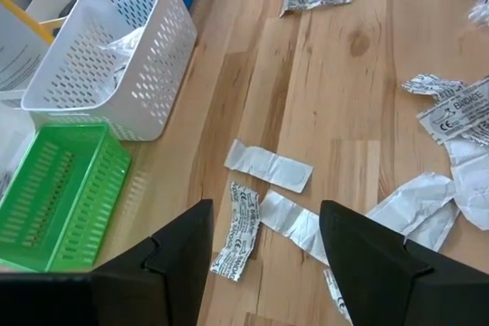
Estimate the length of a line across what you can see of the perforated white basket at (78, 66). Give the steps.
True size ≈ 16.5 cm
Edges: (56, 38), (179, 83)
Size in the image = √((179 - 56)² + (83 - 38)²) = 131 px
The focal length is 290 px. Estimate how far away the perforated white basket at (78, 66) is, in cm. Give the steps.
Distance from the camera = focal length · true size / size in the image = 290 · 16.5 / 131 = 36.5 cm
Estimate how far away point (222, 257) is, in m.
0.256
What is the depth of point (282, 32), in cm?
34.2
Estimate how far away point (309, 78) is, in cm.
30.2
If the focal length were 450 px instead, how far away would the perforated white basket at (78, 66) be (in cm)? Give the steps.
Distance from the camera = focal length · true size / size in the image = 450 · 16.5 / 131 = 56.7 cm
